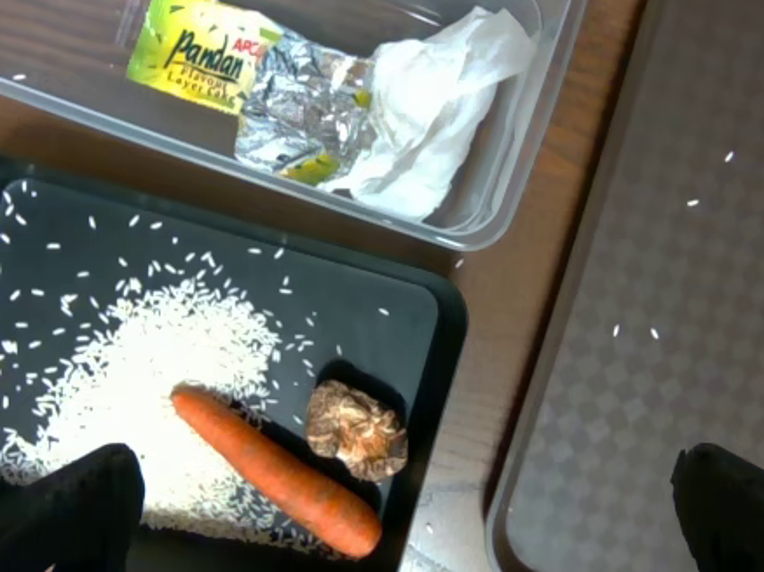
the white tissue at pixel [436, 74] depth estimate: 28.2 cm
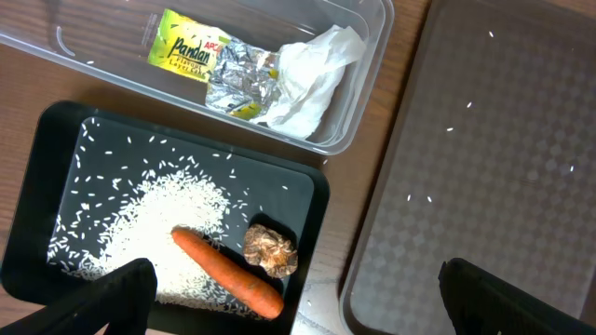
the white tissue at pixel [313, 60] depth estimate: 28.2 cm
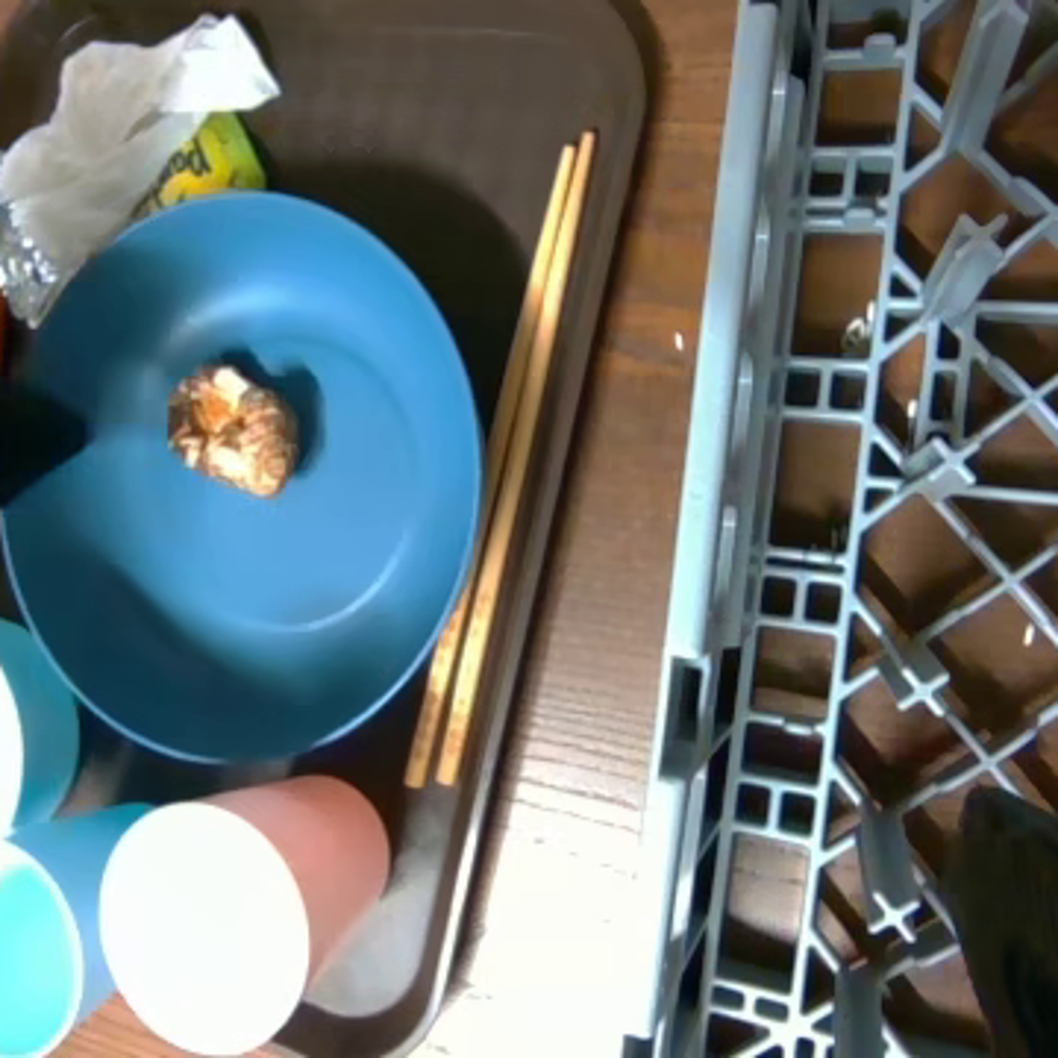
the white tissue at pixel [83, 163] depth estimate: 39.0 cm
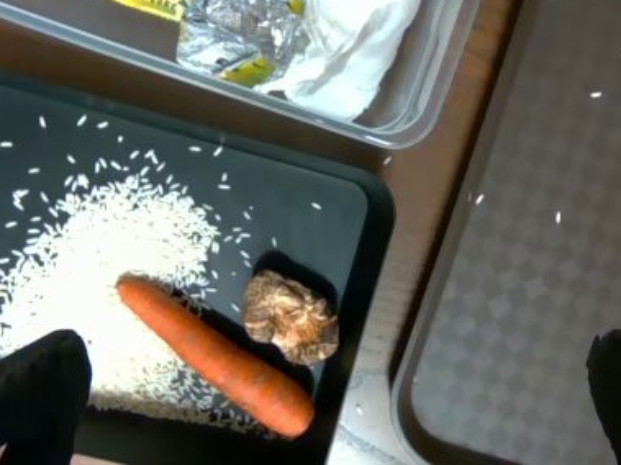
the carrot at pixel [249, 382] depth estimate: 30.1 cm
